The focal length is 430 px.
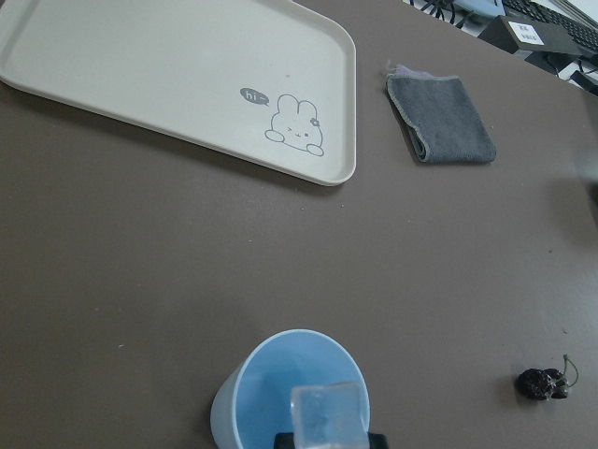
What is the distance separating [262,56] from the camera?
0.432 metres

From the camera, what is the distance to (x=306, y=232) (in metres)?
0.368

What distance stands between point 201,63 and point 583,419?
49.0 cm

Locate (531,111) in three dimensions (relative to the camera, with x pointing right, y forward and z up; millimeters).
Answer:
(332, 622, 165)

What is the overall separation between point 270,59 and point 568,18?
99.9 cm

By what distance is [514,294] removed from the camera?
17.51 inches

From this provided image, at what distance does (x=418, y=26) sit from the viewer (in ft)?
1.927

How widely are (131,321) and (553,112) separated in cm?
65.6

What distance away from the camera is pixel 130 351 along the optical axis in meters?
0.272

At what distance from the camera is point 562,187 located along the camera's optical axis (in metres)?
0.571

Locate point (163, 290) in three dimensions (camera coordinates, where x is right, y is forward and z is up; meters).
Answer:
(-0.093, 0.296, -0.043)

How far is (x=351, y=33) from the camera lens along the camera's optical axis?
0.516 metres

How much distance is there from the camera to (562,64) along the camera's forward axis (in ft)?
2.927

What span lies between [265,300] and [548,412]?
0.286m

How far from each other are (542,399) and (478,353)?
0.066m

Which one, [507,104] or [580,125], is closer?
[507,104]

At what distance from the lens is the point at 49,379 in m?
0.248

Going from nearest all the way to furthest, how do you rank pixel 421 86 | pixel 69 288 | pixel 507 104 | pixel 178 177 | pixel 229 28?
pixel 69 288 < pixel 178 177 < pixel 229 28 < pixel 421 86 < pixel 507 104

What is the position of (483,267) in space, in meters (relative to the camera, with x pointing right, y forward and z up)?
(0.187, 0.441, -0.041)

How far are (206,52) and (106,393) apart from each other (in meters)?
0.300

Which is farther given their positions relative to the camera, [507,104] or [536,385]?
[507,104]

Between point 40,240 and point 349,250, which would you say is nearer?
point 40,240

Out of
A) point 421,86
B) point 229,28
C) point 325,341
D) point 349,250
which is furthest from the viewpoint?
point 421,86
